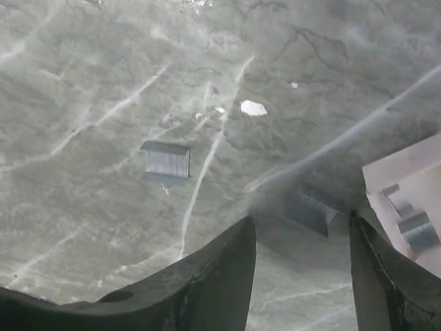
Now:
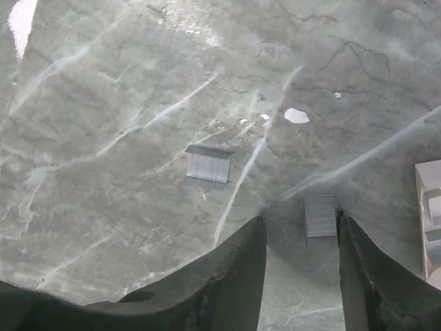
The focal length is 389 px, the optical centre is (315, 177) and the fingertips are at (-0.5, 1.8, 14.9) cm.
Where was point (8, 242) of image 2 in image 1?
out of view
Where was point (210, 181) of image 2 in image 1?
[171, 176]
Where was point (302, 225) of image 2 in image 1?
[271, 216]
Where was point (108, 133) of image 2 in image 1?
[60, 131]
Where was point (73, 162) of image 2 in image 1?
[27, 161]
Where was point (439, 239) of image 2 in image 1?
[415, 228]
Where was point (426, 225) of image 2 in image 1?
[393, 217]
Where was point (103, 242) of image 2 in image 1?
[71, 239]
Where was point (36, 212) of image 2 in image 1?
out of view
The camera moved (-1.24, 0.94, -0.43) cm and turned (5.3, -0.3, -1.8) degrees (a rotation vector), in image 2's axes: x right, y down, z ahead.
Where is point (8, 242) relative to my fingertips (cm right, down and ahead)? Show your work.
In image 1: out of view, so can't triangulate
Depth by eye ≈ 15.8 cm
Right of the camera ≈ -12.7 cm
Down from the camera ≈ 2.7 cm
From the fingertips = (right, down, depth) - fingertips = (-12.7, 2.7, 15.8) - (-0.5, 1.8, 14.9) = (-12.2, 0.9, 0.9) cm
Is that point where the fingertips would close? no
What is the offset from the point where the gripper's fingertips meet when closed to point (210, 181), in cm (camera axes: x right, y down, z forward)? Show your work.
In image 1: (171, 176)
Lens distortion: small
Without the rotation = (171, 176) rotated by (-5.3, 0.3, 1.8) degrees = (172, 208)
Shift in x = 172 - 210 = -38 px
Pixels from centre = 172 - 315 = -143 px
Depth = (focal length * move right - pixels from centre * move ahead) / shift = (389 * (-1.24) - (-143) * (-0.43)) / (-38) = (-482.36 - 61.49) / (-38) = -543.85 / (-38) = 14.3 cm
Right of the camera = (x - centre x) * depth / focal length = (210 - 315) * 14.3 / 389 = -3.9 cm
Down from the camera = (y - centre y) * depth / focal length = (181 - 177) * 14.3 / 389 = 0.1 cm
From the fingertips = (right, down, depth) - fingertips = (-3.9, 0.1, 14.3) - (-0.5, 1.8, 14.9) = (-3.4, -1.7, -0.6) cm
Is that point where the fingertips would close? maybe
